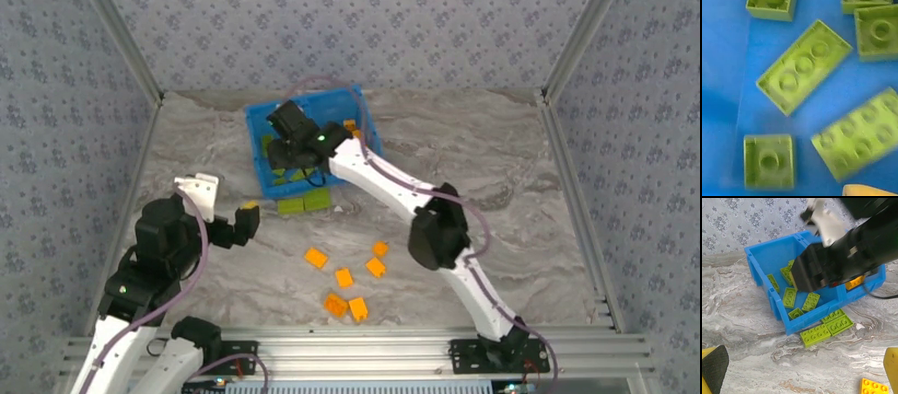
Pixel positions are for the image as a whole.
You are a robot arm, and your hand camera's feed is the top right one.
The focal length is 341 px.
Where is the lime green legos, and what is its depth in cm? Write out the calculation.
Location: (803, 67)
Endpoints: (771, 100), (836, 33)
Apparent size = sqrt((836 - 771)**2 + (100 - 33)**2) = 93 px
True size ~ 6.4 cm
Distance = focal length * true size / apparent size = 341 * 6.4 / 93 = 23.5 cm
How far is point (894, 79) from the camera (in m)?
0.230
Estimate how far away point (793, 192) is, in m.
0.223
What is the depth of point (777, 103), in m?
0.234
